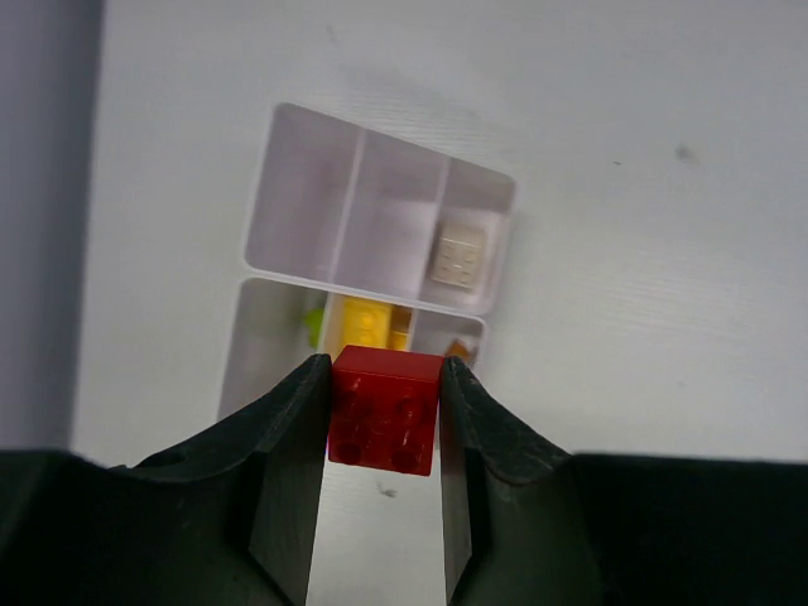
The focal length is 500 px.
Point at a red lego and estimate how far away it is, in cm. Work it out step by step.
Position in the image: (385, 390)
Edge pixels: (376, 467), (389, 350)
Span in pixels = √((389 − 376)² + (467 − 350)²) = 118 px
True span ≈ 3.4 cm
Distance from the camera = focal length × true span ÷ span in pixels = 500 × 3.4 ÷ 118 = 14.4 cm
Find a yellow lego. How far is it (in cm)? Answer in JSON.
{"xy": [366, 318], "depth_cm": 33.7}
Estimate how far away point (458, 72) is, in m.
0.388
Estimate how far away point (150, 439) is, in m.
0.429
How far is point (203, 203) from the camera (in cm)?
41.2
